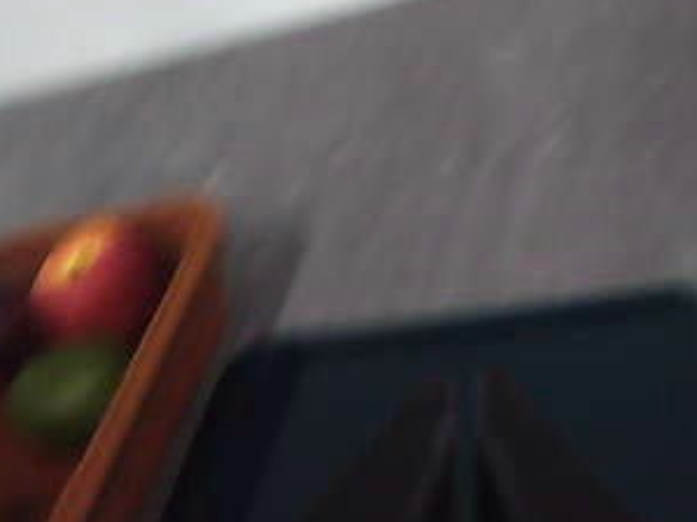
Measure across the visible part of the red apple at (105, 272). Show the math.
Physical size ~ 7.0 cm
Edge pixels: (70, 337), (132, 225)
Size in the image = sqrt((132 - 70)**2 + (337 - 225)**2) = 128 px
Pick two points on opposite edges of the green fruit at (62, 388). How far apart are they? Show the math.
Physical size ~ 5.4 cm
Edge pixels: (37, 439), (86, 341)
Size in the image = sqrt((86 - 37)**2 + (439 - 341)**2) = 110 px
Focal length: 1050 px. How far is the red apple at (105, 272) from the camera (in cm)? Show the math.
Depth = focal length * physical size / size in the image = 1050 * 7.0 / 128 = 57.4 cm
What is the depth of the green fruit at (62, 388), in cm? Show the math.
Depth = focal length * physical size / size in the image = 1050 * 5.4 / 110 = 51.5 cm
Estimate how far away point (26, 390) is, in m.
0.538
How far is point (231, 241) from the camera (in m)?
0.671
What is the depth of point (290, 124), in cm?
75.4
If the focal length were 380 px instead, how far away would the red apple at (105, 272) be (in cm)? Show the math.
Depth = focal length * physical size / size in the image = 380 * 7.0 / 128 = 20.8 cm
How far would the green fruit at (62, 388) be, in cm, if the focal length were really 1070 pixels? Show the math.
Depth = focal length * physical size / size in the image = 1070 * 5.4 / 110 = 52.5 cm
